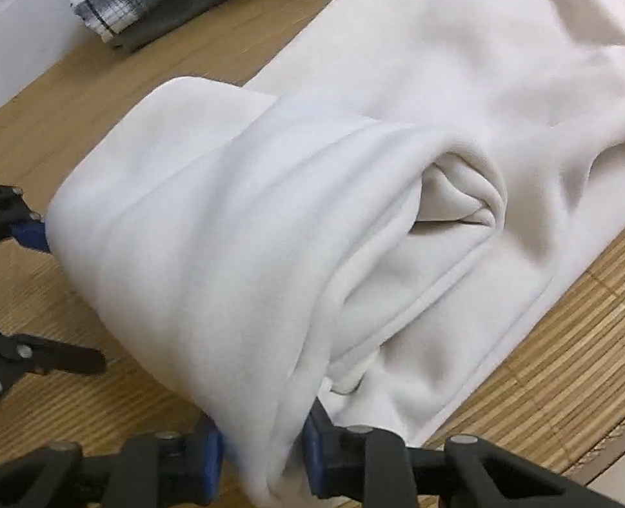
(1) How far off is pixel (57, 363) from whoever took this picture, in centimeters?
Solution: 21.9 cm.
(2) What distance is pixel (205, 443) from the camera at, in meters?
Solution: 0.096 m.
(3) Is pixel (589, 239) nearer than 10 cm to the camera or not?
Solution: No.
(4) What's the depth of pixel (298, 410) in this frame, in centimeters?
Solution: 11.6 cm.
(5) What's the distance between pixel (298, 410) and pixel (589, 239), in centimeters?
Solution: 16.8 cm.
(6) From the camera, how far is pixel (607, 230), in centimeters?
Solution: 20.4 cm.
